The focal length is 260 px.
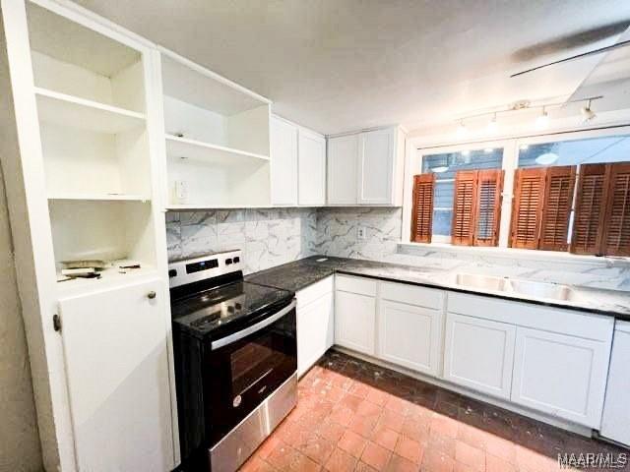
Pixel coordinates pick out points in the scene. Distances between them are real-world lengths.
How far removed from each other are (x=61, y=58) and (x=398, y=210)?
2.57 m

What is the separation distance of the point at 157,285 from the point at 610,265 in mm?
2927

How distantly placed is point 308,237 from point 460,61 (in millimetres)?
2093

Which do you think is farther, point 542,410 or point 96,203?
point 542,410

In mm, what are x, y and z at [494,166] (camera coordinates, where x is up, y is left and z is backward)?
(624, -1614, -2307)

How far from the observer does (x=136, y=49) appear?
111cm

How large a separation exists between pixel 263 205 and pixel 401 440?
1781 millimetres

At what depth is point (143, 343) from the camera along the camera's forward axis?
118 cm

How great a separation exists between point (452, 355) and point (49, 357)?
2277 mm

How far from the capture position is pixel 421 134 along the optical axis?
2.51 metres

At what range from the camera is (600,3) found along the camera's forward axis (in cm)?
93

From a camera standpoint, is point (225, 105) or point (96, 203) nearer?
point (96, 203)

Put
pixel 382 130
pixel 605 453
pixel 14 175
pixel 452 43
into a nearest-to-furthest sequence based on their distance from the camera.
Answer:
pixel 14 175 → pixel 452 43 → pixel 605 453 → pixel 382 130

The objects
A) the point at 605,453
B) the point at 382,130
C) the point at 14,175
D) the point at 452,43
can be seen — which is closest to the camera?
the point at 14,175

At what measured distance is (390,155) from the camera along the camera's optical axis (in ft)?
7.80

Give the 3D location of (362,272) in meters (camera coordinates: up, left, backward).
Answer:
(-0.33, -0.43, -2.29)

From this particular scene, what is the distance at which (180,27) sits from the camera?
1.06 meters

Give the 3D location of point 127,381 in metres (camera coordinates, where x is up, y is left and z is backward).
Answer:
(-0.64, 0.83, -1.13)

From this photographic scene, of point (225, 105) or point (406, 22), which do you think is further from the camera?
point (225, 105)

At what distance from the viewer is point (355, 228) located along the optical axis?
2898 millimetres

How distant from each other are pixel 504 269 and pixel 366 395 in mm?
1558

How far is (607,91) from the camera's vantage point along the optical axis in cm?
170

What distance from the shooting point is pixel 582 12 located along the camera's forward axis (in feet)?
3.20
